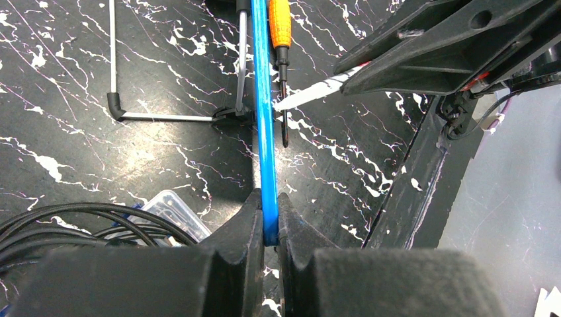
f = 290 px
If the metal stand at pixel (114, 106) swapped spots with whatever lies at the centre of the frame, would the centre item head left or right?
left
Pushed sideways the long way to the frame's border, which border does the metal stand at pixel (114, 106) hit, right or left?
right
